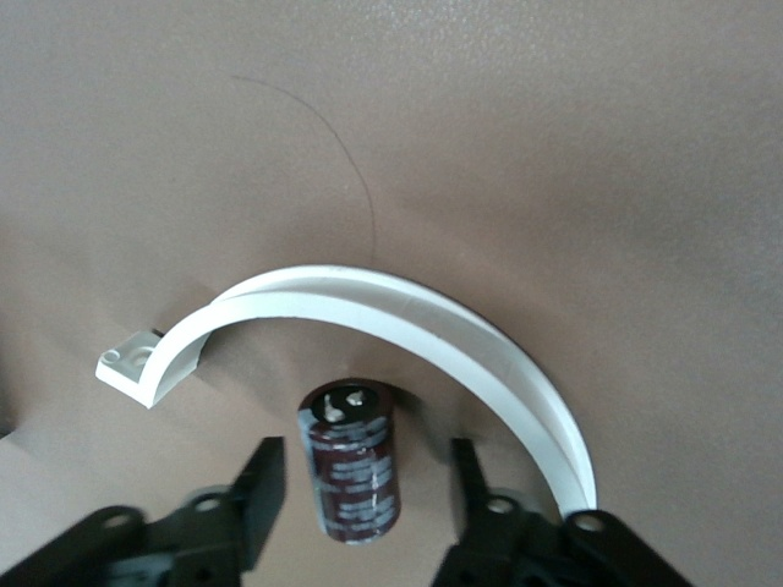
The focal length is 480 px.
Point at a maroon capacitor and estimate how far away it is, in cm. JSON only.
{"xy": [355, 471], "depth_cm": 14.4}
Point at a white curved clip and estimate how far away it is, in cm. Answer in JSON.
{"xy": [404, 317], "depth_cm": 11.8}
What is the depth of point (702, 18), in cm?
9.3
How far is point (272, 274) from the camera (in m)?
0.149
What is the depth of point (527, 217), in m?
0.119
